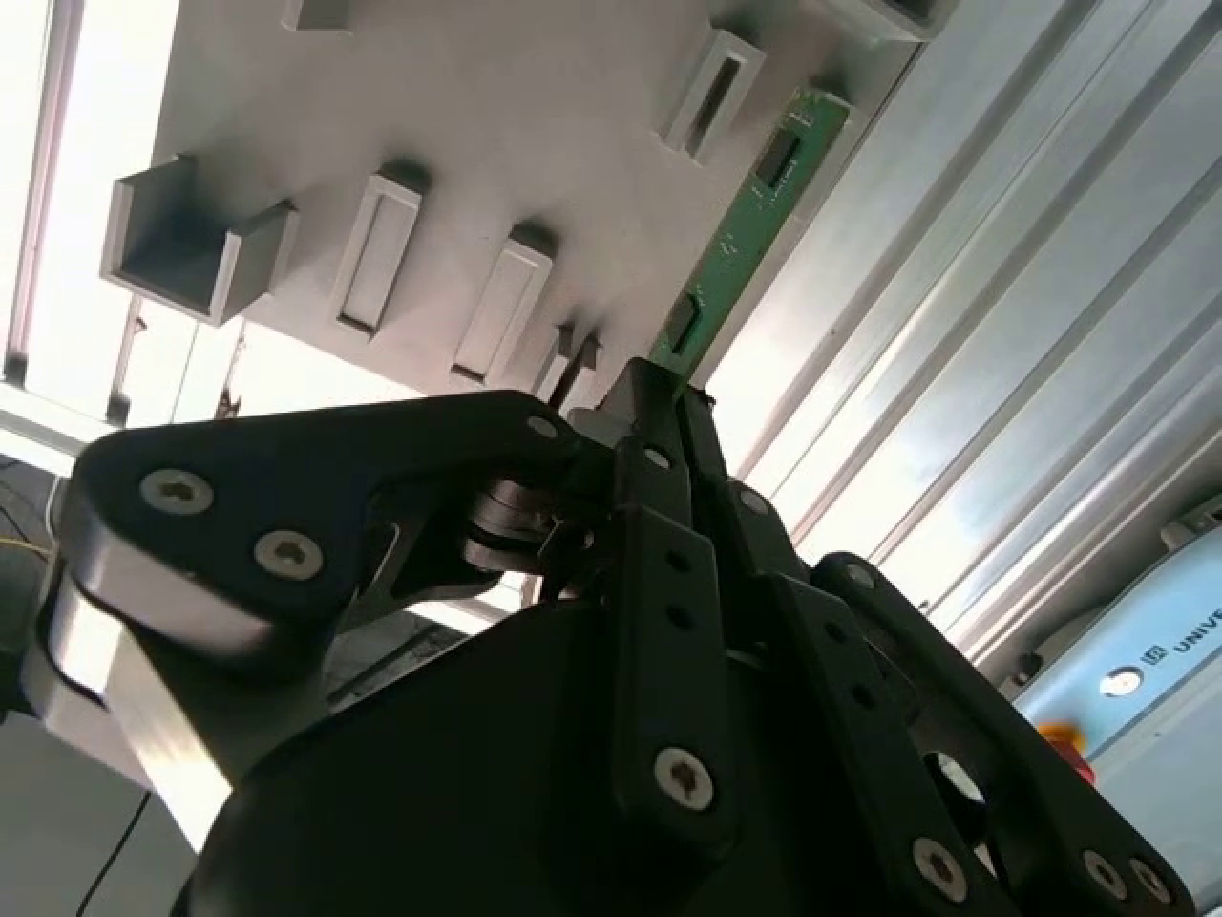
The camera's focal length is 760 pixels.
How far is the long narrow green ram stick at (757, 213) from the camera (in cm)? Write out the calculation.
Physical size: about 6.6 cm
Edge pixels: (668, 367), (828, 94)
Size in the image = sqrt((828 - 668)^2 + (367 - 94)^2) = 316 px
Depth = focal length * physical size / size in the image = 760 * 6.6 / 316 = 15.9 cm
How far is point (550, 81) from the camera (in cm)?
23.7
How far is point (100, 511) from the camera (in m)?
0.068
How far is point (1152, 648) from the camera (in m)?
0.314
